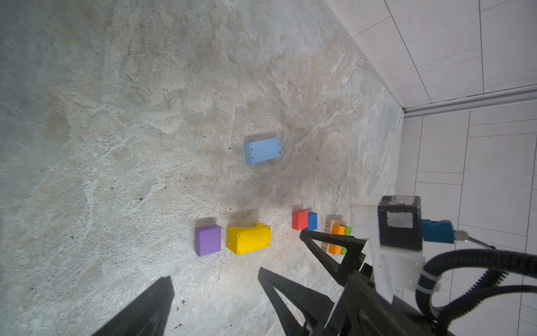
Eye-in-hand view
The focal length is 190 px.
1. If the purple cube near 207,233 were shoved straight toward the red cube near 301,214, which way would it slide in the camera's view, right or left?
Right
2. As the camera sees it, on which side, left or right, is the red cube near 301,214 free to be touched without a sideways swipe also catching the purple cube near 207,233?
Right
3. If the camera focused exactly on the purple cube near 207,233, would the red cube near 301,214 be blurred because it lies behind the focus or in front of the focus?
Behind the focus
4. If detections are sorted by top-left-origin y in descending order, which comes first, the purple cube near 207,233 or the light-blue brick near 261,151?
The purple cube
